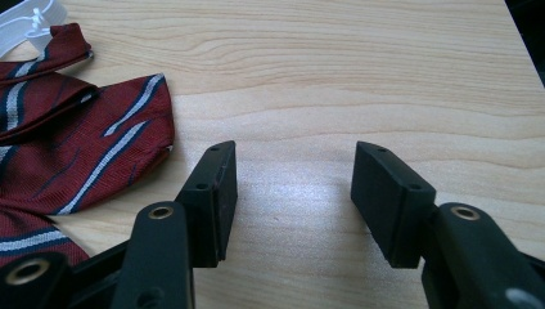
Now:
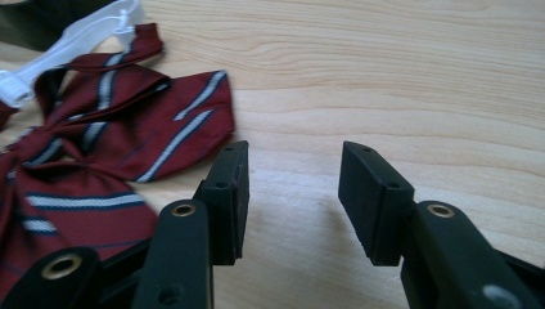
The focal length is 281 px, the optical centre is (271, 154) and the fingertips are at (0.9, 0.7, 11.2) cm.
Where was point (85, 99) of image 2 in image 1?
out of view
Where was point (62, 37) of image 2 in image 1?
out of view
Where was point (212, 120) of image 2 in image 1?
[148, 133]
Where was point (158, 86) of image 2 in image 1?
[83, 97]
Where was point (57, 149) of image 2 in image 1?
out of view
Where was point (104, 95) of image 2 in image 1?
[12, 113]
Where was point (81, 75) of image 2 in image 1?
out of view
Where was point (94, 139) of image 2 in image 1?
[0, 168]
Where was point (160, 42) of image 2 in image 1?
[86, 45]
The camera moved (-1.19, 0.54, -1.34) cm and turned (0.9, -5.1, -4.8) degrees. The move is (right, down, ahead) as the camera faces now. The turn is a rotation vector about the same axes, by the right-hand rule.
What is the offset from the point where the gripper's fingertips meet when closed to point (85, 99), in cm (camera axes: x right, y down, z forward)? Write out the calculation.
Same point in image 1: out of view, so can't triangulate
Depth: about 13.2 cm
Right of the camera: about -8.9 cm
Down from the camera: about -2.6 cm
From the fingertips = (right, down, depth) - fingertips = (-8.9, -2.6, 13.2) - (0.9, 0.7, 11.2) = (-9.8, -3.3, 2.0) cm
Would closing now pinch that exact spot? no
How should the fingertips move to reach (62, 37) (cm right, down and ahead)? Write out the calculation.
Same point in image 1: out of view, so can't triangulate
Depth: about 17.0 cm
Right of the camera: about -12.9 cm
Down from the camera: about -7.1 cm
From the fingertips = (right, down, depth) - fingertips = (-12.9, -7.1, 17.0) - (0.9, 0.7, 11.2) = (-13.8, -7.8, 5.8) cm
Would closing now pinch that exact spot? no
